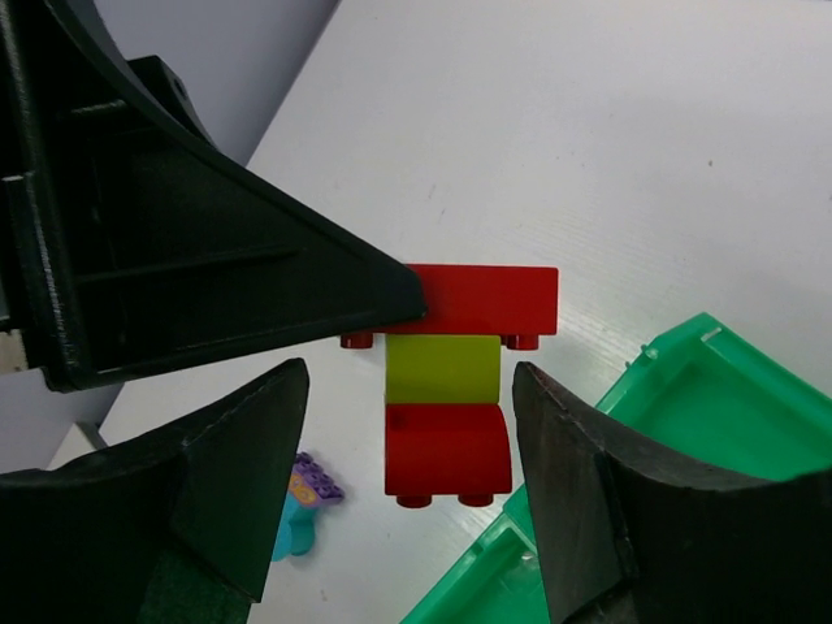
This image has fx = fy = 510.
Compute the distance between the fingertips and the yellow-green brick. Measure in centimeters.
1.4
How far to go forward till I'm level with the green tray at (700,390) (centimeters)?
10.0
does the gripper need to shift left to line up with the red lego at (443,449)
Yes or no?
no
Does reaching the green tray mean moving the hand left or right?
right
